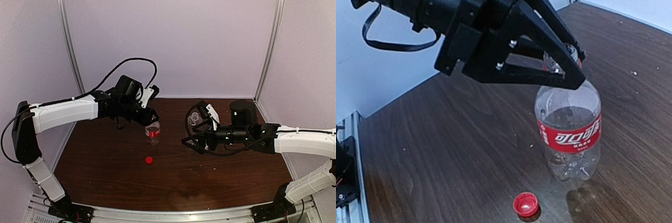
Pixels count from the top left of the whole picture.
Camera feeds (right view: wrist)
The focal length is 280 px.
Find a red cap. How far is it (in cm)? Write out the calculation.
Position in the image: (525, 205)
Endpoints: (513, 204), (539, 204)
Apparent size = 539 − 513 = 26 px
Physical size ≈ 3.2 cm
Depth = focal length × physical size / apparent size = 280 × 3.2 / 26 = 34.5 cm
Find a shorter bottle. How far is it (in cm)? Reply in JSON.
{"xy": [568, 133], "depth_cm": 24.3}
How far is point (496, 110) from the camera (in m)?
0.50
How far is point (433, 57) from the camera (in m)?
0.70
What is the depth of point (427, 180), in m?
0.43
